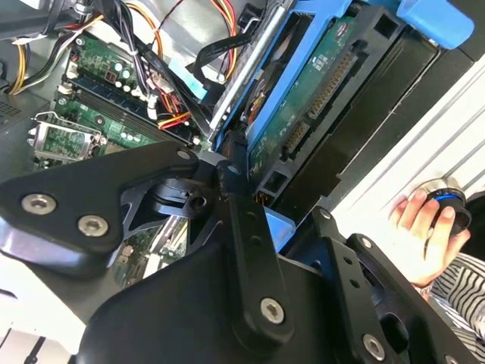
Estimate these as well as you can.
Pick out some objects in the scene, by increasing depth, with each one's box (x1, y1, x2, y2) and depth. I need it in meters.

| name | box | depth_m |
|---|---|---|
| green motherboard | [249, 17, 355, 183] | 0.126 |
| black cable bundle | [189, 33, 252, 88] | 0.202 |
| black cable bundle | [96, 0, 151, 96] | 0.229 |
| black cable bundle | [136, 39, 211, 135] | 0.270 |
| black cable bundle | [23, 34, 71, 87] | 0.294 |
| green motherboard | [71, 36, 138, 89] | 0.310 |
| green motherboard | [55, 99, 156, 155] | 0.356 |
| green motherboard | [42, 127, 86, 160] | 0.361 |
| green motherboard | [113, 228, 159, 287] | 0.408 |

